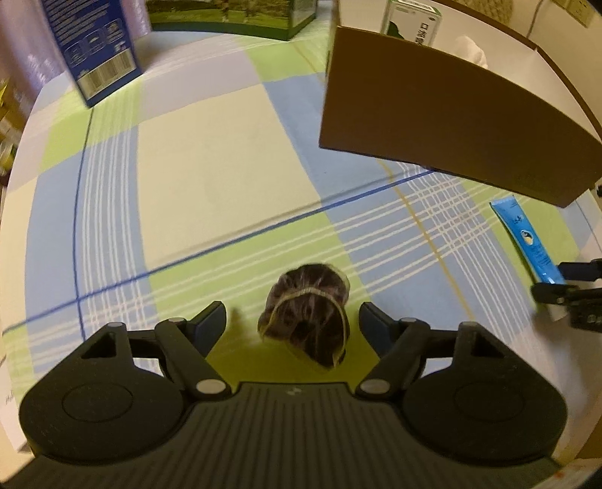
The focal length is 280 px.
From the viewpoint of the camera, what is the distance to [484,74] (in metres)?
0.137

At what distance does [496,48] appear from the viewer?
0.893 feet

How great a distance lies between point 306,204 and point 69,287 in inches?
8.45

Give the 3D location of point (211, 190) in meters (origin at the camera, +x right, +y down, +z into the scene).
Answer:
(-0.068, -0.039, 0.221)

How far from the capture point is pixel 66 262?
0.187 metres

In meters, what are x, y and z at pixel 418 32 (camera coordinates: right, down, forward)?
(0.132, -0.219, 0.217)

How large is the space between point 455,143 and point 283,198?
0.518ft

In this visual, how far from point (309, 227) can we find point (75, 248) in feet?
0.675

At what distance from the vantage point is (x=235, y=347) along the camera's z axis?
174 mm

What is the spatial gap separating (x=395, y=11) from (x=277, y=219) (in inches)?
9.72

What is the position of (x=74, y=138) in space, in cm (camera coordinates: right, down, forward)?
(-26.5, -12.1, 24.5)

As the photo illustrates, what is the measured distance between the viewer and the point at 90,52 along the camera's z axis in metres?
0.209

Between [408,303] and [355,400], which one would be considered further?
[408,303]

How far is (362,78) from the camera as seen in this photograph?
170 millimetres

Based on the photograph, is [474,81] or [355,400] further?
[474,81]

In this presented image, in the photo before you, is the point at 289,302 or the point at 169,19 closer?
the point at 289,302

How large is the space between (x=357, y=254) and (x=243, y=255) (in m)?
0.084

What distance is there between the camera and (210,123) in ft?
0.834

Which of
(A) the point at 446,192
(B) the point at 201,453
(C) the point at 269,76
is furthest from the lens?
(C) the point at 269,76

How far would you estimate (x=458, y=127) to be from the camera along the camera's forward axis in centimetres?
18.8

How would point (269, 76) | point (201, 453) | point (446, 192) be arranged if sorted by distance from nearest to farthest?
point (201, 453) < point (446, 192) < point (269, 76)

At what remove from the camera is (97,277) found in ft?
0.607

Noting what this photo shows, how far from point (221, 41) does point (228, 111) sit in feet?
0.588
